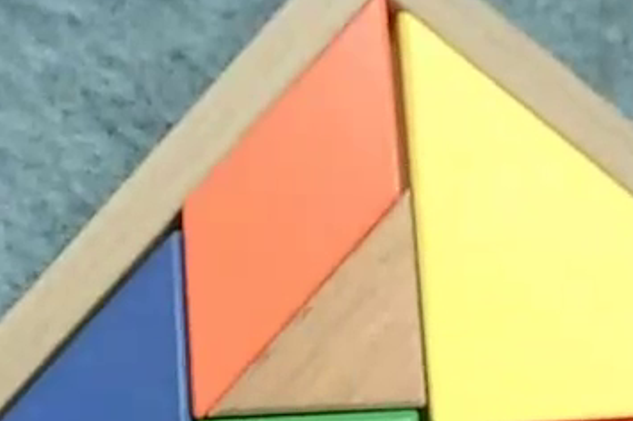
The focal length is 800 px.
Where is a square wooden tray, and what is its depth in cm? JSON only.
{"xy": [286, 25], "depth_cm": 13.4}
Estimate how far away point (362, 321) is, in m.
0.13
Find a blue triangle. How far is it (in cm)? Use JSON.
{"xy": [98, 409], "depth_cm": 12.8}
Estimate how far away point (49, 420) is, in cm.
12.8
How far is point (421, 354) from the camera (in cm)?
12.7
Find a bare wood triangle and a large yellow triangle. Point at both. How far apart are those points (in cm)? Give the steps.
Bare wood triangle: at (350, 345), depth ≈ 12.7 cm
Large yellow triangle: at (553, 272), depth ≈ 12.7 cm
Offset in the image plane ≈ 3.4 cm
Depth offset = 12.7 - 12.7 = 0.0 cm
Total distance = sqrt(offset in the image plane^2 + depth offset^2) = sqrt(3.4^2 + 0.0^2) = 3.4 cm
